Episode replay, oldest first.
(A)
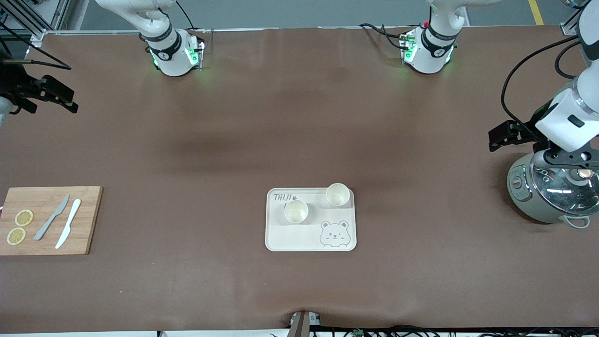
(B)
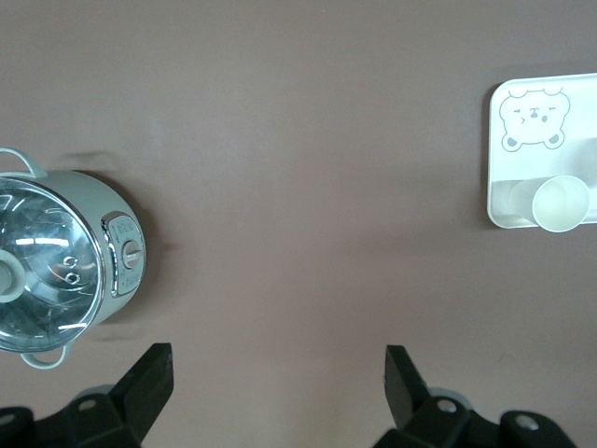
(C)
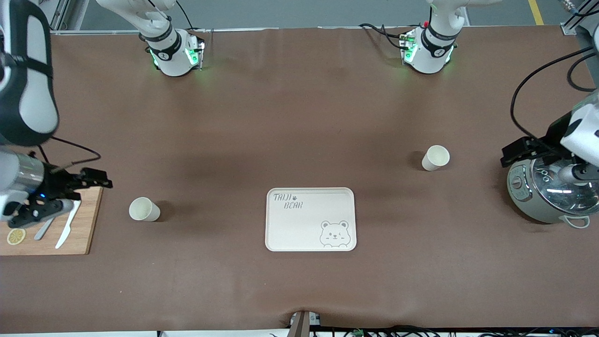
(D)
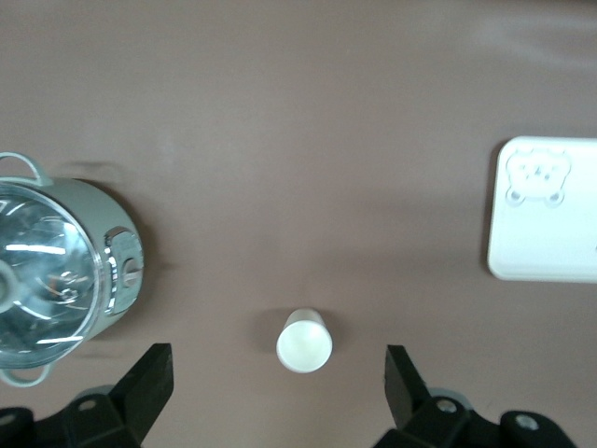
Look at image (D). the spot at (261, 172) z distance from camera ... 56.4 centimeters.
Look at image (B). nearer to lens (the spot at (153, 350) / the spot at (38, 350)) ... The spot at (153, 350).
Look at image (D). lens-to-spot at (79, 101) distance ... 54.9 centimeters.
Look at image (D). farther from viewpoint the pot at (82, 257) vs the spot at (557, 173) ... The spot at (557, 173).
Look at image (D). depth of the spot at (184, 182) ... 56.6 centimeters.
